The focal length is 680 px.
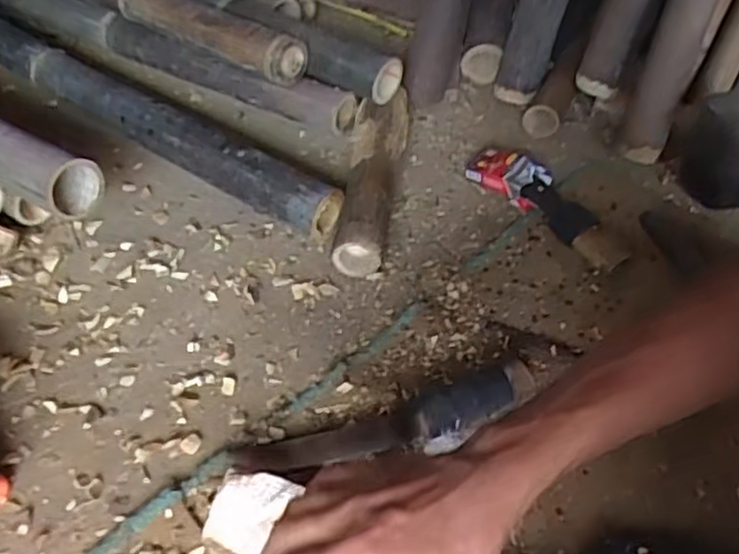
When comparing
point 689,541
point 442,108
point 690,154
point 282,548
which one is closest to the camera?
point 282,548

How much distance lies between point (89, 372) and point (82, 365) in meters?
0.012

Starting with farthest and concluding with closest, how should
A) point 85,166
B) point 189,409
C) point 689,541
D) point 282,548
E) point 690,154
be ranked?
point 690,154 → point 85,166 → point 189,409 → point 689,541 → point 282,548

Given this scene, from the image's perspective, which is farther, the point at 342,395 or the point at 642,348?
the point at 342,395

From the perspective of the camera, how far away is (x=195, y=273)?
80.2cm

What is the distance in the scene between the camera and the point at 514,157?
930 millimetres

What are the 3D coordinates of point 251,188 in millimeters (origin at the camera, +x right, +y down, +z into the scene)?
(-146, -110, 848)

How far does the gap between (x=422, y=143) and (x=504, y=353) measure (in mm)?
396

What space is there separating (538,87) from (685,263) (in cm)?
39.3

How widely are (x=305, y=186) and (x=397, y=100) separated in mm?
249

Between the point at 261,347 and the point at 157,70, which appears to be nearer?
the point at 261,347

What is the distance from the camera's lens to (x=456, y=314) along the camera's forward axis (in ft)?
2.534

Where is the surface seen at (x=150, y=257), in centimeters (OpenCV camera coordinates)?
(-26.1, -2.4, 81.5)

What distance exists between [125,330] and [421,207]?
15.76 inches

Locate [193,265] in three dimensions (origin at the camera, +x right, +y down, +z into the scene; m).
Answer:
(-0.208, -0.014, 0.810)

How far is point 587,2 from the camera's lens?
104.8cm

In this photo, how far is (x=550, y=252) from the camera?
2.792 ft

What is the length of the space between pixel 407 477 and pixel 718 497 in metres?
0.378

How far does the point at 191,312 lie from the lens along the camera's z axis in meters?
0.765

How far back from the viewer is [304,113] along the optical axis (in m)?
0.978

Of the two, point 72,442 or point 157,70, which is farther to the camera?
point 157,70

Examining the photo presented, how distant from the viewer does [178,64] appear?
103.8 cm

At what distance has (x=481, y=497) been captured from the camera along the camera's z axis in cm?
39.4
